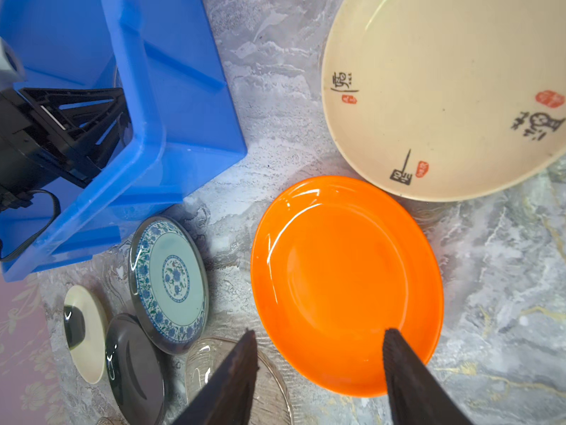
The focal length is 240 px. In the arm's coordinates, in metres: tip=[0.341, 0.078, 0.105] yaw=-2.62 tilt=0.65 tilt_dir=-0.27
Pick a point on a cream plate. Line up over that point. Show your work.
Cream plate: pixel (467, 89)
Going straight down, the gripper lands at: (376, 281)
Gap right in the picture: about 0.054 m
Gap up in the picture: about 0.118 m
Picture right, in the arm's axes = (cos(yaw), sin(yaw)) = (cos(-2.62), sin(-2.62)) = (-0.867, -0.498)
Picture up, in the arm's axes = (-sin(yaw), cos(yaw)) = (0.498, -0.867)
Move = gap right * picture right + gap up * picture up = 0.054 * (-0.867, -0.498) + 0.118 * (0.498, -0.867) = (0.012, -0.129) m
Goal = tip + move = (0.341, 0.078) + (0.012, -0.129) = (0.353, -0.051) m
Length of the move = sqrt(0.012^2 + (-0.129)^2) = 0.130 m
Already lined up (within 0.02 m)? 0.130 >= 0.02, so no
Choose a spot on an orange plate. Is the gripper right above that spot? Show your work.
Orange plate: pixel (346, 279)
Going straight down, the gripper lands at: (376, 281)
Gap right in the picture: about -0.023 m
Gap up in the picture: about -0.003 m
Picture right, in the arm's axes = (cos(yaw), sin(yaw)) = (cos(-2.62), sin(-2.62)) = (-0.867, -0.498)
Picture up, in the arm's axes = (-sin(yaw), cos(yaw)) = (0.498, -0.867)
Move = gap right * picture right + gap up * picture up = -0.023 * (-0.867, -0.498) + (-0.003) * (0.498, -0.867) = (0.018, 0.014) m
Goal = tip + move = (0.341, 0.078) + (0.018, 0.014) = (0.359, 0.092) m
Length of the move = sqrt(0.018^2 + 0.014^2) = 0.023 m
Lined up (within 0.02 m)? 0.023 >= 0.02, so no
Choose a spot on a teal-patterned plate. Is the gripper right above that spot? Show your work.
Teal-patterned plate: pixel (167, 276)
Going straight down, the gripper lands at: (376, 281)
Gap right in the picture: about -0.260 m
Gap up in the picture: about -0.034 m (as if seen from straight overhead; perspective puts the point's pixel above the landing spot)
Picture right, in the arm's axes = (cos(yaw), sin(yaw)) = (cos(-2.62), sin(-2.62)) = (-0.867, -0.498)
Picture up, in the arm's axes = (-sin(yaw), cos(yaw)) = (0.498, -0.867)
Move = gap right * picture right + gap up * picture up = -0.260 * (-0.867, -0.498) + (-0.034) * (0.498, -0.867) = (0.208, 0.159) m
Goal = tip + move = (0.341, 0.078) + (0.208, 0.159) = (0.549, 0.237) m
Length of the move = sqrt(0.208^2 + 0.159^2) = 0.262 m
Lined up (within 0.02 m)? 0.262 >= 0.02, so no
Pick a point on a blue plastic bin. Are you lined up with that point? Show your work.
Blue plastic bin: pixel (75, 40)
Going straight down, the gripper lands at: (376, 281)
Gap right in the picture: about -0.356 m
Gap up in the picture: about 0.236 m
Picture right, in the arm's axes = (cos(yaw), sin(yaw)) = (cos(-2.62), sin(-2.62)) = (-0.867, -0.498)
Picture up, in the arm's axes = (-sin(yaw), cos(yaw)) = (0.498, -0.867)
Move = gap right * picture right + gap up * picture up = -0.356 * (-0.867, -0.498) + 0.236 * (0.498, -0.867) = (0.426, -0.027) m
Goal = tip + move = (0.341, 0.078) + (0.426, -0.027) = (0.767, 0.051) m
Length of the move = sqrt(0.426^2 + (-0.027)^2) = 0.427 m
Lined up (within 0.02 m)? 0.427 >= 0.02, so no
